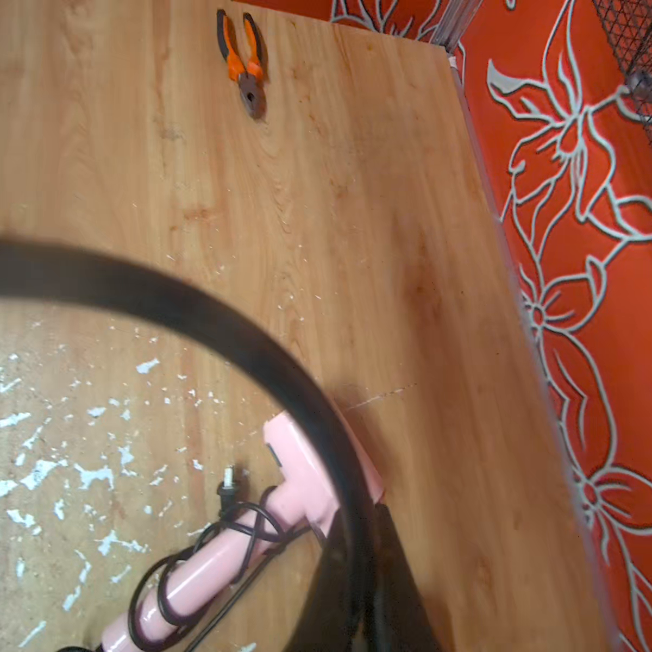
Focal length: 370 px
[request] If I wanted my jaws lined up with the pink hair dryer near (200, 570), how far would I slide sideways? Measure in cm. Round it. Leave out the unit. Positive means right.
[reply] -13
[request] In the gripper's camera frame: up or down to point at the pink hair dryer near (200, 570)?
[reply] down
